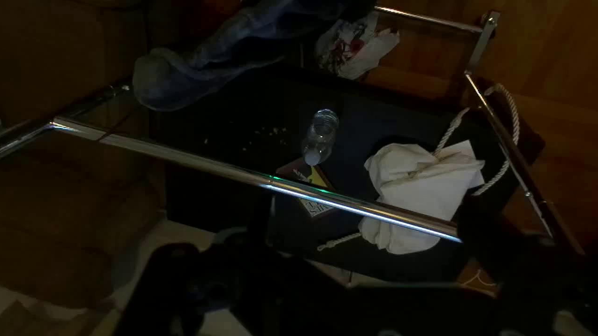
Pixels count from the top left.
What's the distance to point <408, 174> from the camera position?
Depth: 82.6 cm.
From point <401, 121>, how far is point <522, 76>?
approx 59.1 cm
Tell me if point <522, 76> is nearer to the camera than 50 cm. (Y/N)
N
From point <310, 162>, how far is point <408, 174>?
The distance is about 23.6 cm.
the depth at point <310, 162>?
Point <310, 162> sits about 82.8 cm away.
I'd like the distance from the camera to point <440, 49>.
It's roughly 106.0 cm from the lens.
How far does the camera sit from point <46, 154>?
107.8 cm, roughly.
